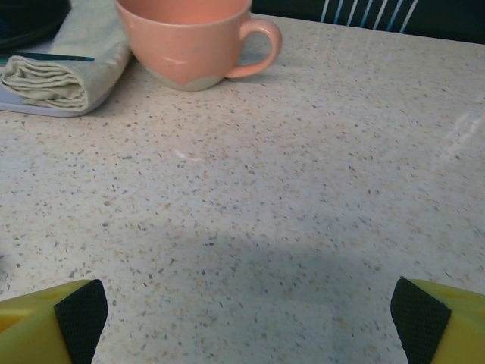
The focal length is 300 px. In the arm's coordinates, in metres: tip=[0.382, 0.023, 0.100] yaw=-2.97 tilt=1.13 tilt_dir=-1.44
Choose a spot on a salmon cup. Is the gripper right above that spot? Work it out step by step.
Salmon cup: pixel (186, 42)
Where the gripper would land: (234, 347)
Offset right in the image ≈ -0.045 m
Offset up in the image ≈ 0.199 m
Image right, in the arm's axes = (cos(yaw), sin(yaw)) = (cos(-2.97), sin(-2.97)) = (-0.985, -0.171)
Image up, in the arm's axes = (-sin(yaw), cos(yaw)) = (0.171, -0.985)
Move = offset right × image right + offset up × image up = -0.045 × (-0.985, -0.171) + 0.199 × (0.171, -0.985) = (0.078, -0.188) m
Target = tip + move = (0.382, 0.023) + (0.078, -0.188) = (0.460, -0.165) m
Length of the move = √(0.078² + (-0.188)²) = 0.204 m
Lined up (within 0.02 m)? 0.204 ≥ 0.02, so no
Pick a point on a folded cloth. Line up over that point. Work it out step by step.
Folded cloth: pixel (60, 64)
Where the gripper would land: (234, 347)
Offset right in the image ≈ -0.135 m
Offset up in the image ≈ 0.175 m
Image right, in the arm's axes = (cos(yaw), sin(yaw)) = (cos(-2.97), sin(-2.97)) = (-0.985, -0.171)
Image up, in the arm's axes = (-sin(yaw), cos(yaw)) = (0.171, -0.985)
Move = offset right × image right + offset up × image up = -0.135 × (-0.985, -0.171) + 0.175 × (0.171, -0.985) = (0.163, -0.149) m
Target = tip + move = (0.382, 0.023) + (0.163, -0.149) = (0.545, -0.126) m
Length of the move = √(0.163² + (-0.149)²) = 0.221 m
Lined up already (within 0.02 m)? 0.221 ≥ 0.02, so no
